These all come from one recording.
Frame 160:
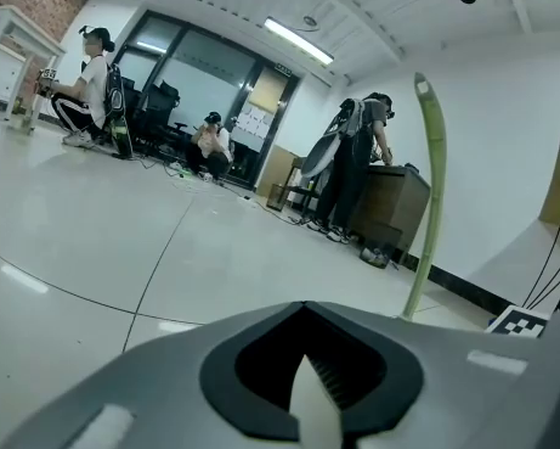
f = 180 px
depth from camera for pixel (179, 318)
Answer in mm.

Approximately 229 millimeters.

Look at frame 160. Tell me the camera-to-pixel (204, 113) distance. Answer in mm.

Somewhere near 2852 millimeters.

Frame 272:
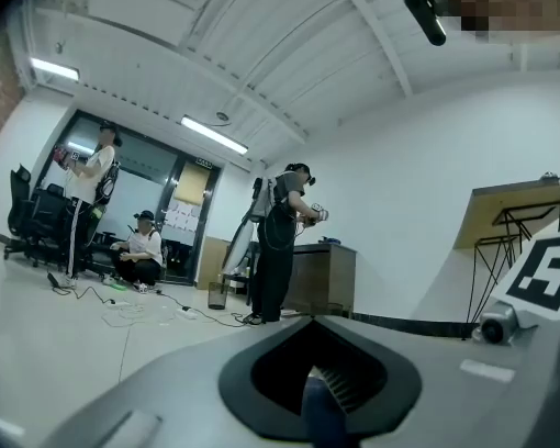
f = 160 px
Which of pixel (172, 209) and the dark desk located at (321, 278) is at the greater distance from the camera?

pixel (172, 209)

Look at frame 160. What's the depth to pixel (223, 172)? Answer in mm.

About 2473 millimeters.

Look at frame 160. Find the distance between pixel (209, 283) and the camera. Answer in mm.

I'd estimate 344 millimeters.

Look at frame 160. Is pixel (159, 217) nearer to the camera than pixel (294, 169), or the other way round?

Should be pixel (159, 217).

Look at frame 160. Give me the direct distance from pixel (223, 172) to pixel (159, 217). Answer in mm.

Around 2096 millimeters.

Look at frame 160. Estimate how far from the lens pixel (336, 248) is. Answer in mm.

Depth: 1148 millimeters.

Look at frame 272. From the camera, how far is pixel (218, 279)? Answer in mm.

Approximately 2861 millimeters.

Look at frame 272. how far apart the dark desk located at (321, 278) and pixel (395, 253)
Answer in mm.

Roughly 722 millimeters in a straight line.

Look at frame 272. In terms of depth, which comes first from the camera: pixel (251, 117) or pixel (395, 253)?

It's pixel (395, 253).

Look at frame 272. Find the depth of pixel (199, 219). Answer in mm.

I'd estimate 3241 millimeters.

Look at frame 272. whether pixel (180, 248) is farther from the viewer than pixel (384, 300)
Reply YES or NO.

YES

